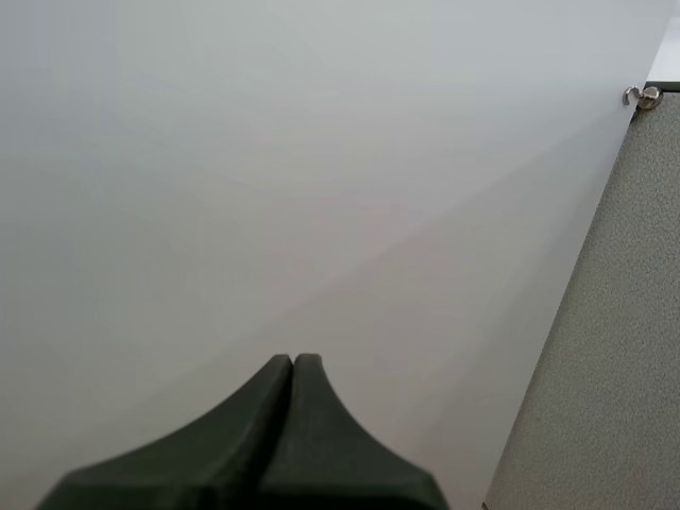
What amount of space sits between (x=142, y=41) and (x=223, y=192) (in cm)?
11.4

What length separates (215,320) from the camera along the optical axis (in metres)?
0.372

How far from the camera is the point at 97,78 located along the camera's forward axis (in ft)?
0.905

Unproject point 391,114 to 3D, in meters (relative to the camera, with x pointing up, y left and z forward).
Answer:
(0.113, -0.038, 0.319)

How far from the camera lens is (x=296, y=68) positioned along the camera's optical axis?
297mm

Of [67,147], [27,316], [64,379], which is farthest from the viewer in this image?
[64,379]

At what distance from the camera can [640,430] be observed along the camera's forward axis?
36.4cm

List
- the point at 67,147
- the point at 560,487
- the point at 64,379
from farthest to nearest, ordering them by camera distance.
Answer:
the point at 560,487
the point at 64,379
the point at 67,147

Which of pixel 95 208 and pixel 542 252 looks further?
pixel 542 252

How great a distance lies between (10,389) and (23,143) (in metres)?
0.222

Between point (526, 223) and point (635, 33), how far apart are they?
0.549 ft

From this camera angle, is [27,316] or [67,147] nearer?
[67,147]

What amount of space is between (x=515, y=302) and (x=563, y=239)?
77mm

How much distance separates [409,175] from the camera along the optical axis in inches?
13.49

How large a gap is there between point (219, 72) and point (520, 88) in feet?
0.757

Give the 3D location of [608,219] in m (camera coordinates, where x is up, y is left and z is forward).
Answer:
(0.037, -0.248, 0.382)

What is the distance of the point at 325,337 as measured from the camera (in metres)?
0.406

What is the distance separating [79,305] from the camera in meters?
0.339

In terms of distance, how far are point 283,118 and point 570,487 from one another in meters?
0.469

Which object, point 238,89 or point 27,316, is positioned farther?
point 27,316

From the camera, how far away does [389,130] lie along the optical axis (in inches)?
12.74

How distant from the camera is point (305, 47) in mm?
293

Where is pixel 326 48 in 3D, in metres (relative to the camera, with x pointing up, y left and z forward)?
(0.152, 0.011, 0.294)
